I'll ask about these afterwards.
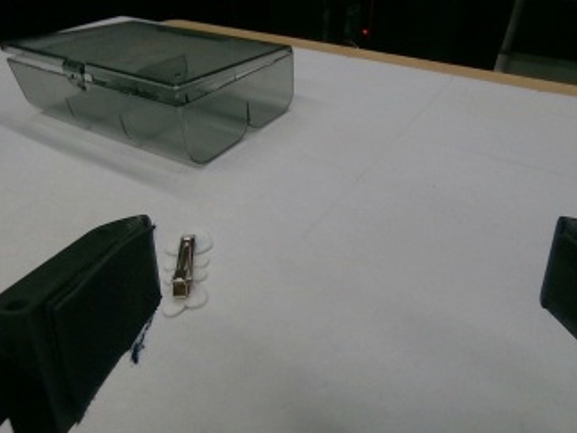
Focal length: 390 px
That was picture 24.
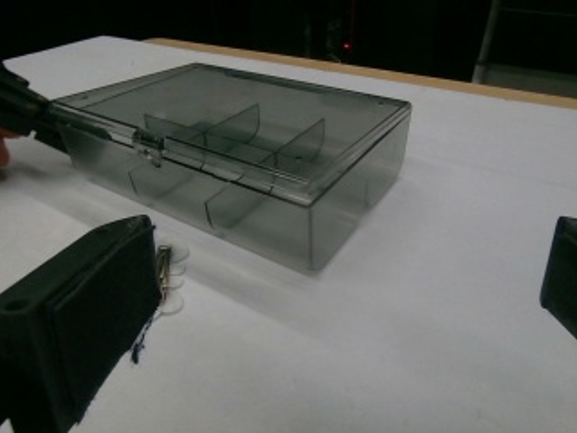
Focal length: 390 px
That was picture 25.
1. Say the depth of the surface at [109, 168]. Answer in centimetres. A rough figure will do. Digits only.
25
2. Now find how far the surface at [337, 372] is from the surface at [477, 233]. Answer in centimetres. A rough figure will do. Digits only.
12
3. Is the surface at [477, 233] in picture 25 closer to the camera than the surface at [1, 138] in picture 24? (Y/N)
Y.
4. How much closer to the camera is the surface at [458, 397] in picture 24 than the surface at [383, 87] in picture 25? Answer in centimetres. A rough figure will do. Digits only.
27
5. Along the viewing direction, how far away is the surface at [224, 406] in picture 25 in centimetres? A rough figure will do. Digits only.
14
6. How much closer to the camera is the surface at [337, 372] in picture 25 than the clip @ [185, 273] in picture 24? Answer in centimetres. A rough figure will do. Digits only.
3
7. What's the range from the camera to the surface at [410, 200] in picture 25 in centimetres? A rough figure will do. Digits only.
24
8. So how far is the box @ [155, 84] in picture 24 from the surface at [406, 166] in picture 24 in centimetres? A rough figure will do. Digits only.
16
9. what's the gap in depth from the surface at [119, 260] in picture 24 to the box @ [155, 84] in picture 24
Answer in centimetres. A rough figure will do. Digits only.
16
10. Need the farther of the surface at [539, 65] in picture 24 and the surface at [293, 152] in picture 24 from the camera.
surface at [539, 65] in picture 24
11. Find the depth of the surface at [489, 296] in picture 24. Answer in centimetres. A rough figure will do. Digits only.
17
